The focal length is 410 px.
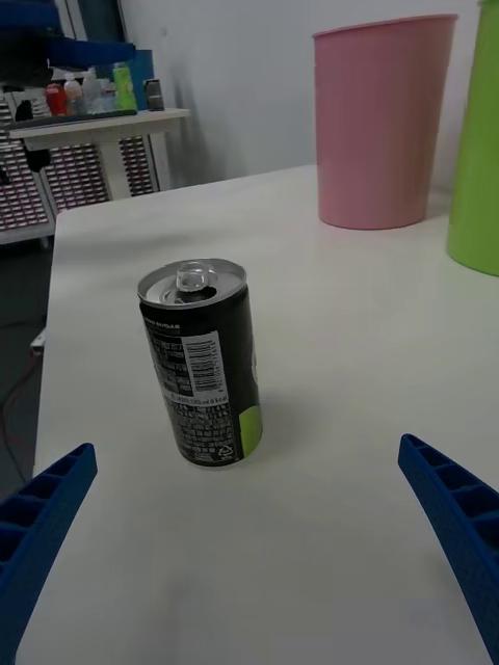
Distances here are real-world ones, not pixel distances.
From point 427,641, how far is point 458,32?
71.2cm

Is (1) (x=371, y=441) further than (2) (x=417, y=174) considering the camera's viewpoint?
No

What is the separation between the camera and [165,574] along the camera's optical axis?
0.578 feet

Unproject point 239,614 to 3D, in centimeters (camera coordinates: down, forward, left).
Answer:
(11.0, 16.0, 0.2)

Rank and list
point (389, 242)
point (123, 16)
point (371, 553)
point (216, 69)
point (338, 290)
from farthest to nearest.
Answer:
1. point (123, 16)
2. point (216, 69)
3. point (389, 242)
4. point (338, 290)
5. point (371, 553)

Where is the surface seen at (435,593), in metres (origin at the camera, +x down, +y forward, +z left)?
(0.102, 0.160, -0.075)

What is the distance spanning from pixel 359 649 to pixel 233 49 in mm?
1534

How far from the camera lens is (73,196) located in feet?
10.048

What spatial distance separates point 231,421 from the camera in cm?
20.7

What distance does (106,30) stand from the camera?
9.584 ft

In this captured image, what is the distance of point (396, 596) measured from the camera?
16.0 centimetres

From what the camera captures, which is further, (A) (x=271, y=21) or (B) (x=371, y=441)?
(A) (x=271, y=21)

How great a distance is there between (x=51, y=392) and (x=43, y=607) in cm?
15.8

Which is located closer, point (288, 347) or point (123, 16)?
point (288, 347)

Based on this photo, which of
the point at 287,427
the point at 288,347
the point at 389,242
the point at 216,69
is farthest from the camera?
the point at 216,69

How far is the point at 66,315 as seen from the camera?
402 millimetres

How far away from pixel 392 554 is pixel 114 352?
0.809ft

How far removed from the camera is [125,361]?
323 mm

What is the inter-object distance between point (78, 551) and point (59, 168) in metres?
3.306

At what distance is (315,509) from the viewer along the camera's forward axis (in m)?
0.196

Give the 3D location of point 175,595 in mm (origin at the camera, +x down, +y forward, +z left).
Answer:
(108, 168, 29)

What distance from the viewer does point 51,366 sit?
326 millimetres

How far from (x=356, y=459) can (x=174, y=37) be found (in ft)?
7.214
